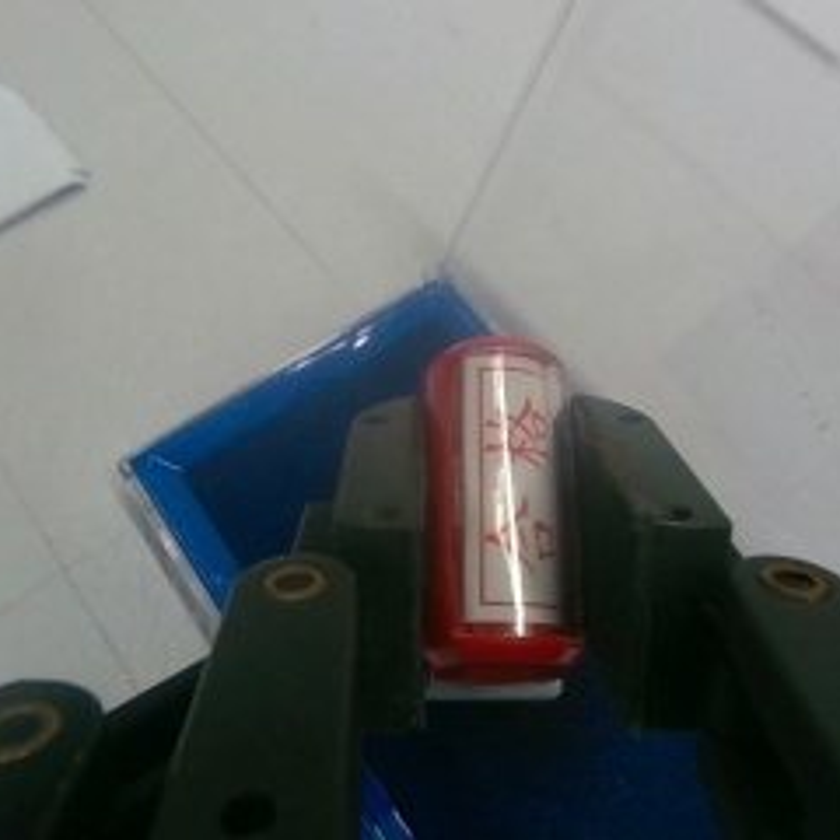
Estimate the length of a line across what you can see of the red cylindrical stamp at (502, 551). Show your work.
Physical size ≈ 4.3 cm
Edges: (499, 337), (504, 680)
Size in pixels = sqrt((504 - 499)^2 + (680 - 337)^2) = 343 px
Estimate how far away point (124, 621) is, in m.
0.16
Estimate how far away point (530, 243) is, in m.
0.21
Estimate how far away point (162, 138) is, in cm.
22.0
